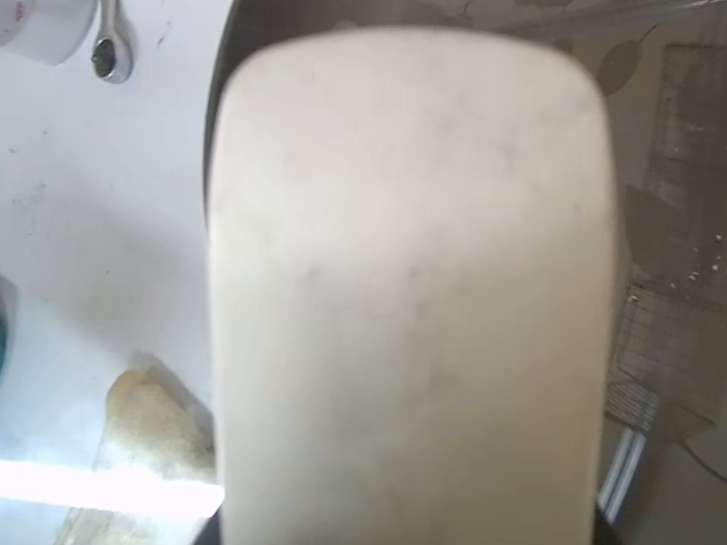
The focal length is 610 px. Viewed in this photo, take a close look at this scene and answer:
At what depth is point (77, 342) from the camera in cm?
46.2

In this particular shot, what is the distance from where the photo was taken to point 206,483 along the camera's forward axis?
383mm

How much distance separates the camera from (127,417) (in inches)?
16.79

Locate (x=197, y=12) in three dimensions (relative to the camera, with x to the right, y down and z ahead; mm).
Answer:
(-119, -175, 414)

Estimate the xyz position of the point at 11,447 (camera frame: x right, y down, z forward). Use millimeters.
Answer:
(-265, 118, 495)

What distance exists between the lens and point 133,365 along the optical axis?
0.431 m

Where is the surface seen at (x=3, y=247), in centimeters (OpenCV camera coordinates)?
(-29.6, -2.3, 51.2)

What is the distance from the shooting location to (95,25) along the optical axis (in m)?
0.468

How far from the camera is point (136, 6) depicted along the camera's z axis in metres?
0.445

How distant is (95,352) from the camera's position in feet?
1.483

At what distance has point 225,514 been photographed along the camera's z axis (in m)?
0.066

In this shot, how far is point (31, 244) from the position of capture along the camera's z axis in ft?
1.619
